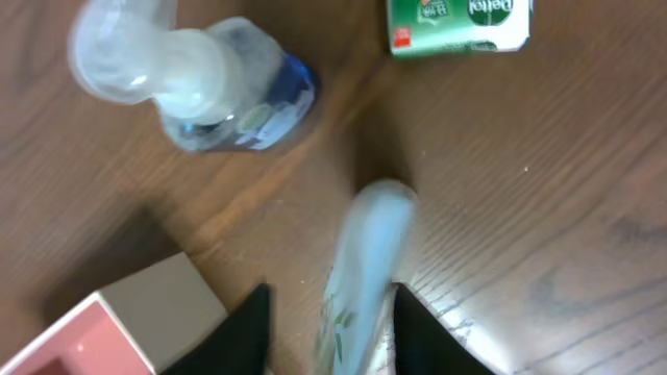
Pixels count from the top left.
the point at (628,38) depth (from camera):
22.1 cm
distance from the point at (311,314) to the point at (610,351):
22.2 cm
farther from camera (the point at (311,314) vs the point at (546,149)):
The point at (311,314)
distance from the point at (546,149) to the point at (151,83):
24.7 cm
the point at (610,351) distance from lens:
24.1 cm
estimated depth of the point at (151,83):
12.8 cm
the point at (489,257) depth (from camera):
25.1 cm
